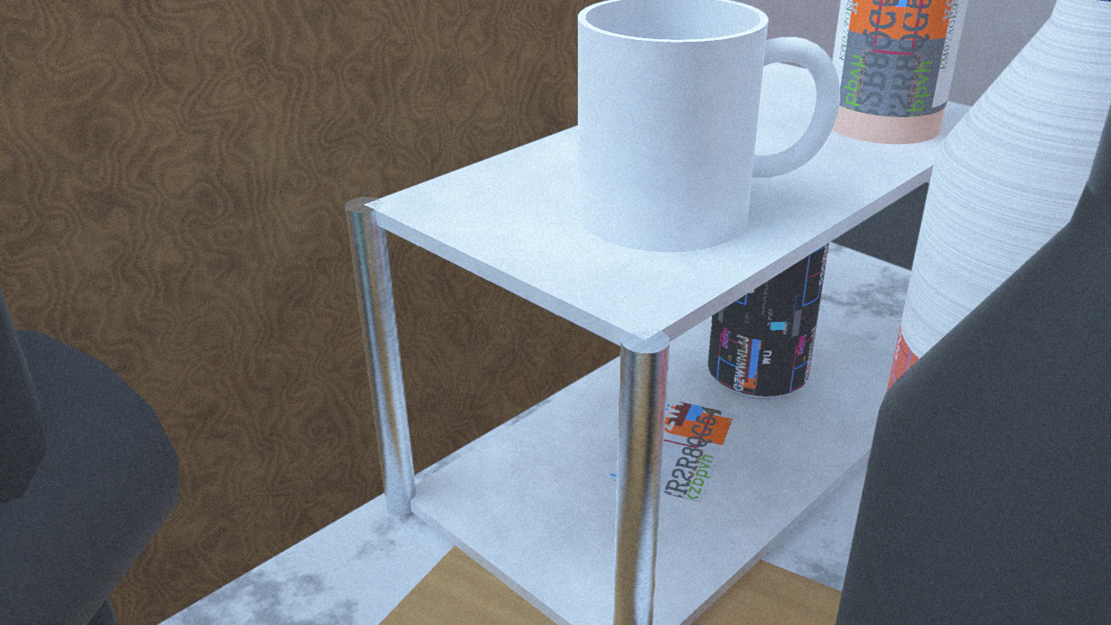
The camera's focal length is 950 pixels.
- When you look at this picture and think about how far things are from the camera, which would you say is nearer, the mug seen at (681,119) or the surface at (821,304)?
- the mug seen at (681,119)
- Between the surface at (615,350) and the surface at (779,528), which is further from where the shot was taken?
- the surface at (615,350)
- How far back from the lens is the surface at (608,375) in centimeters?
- 63.3 centimetres
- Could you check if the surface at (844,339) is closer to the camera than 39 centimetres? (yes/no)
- no
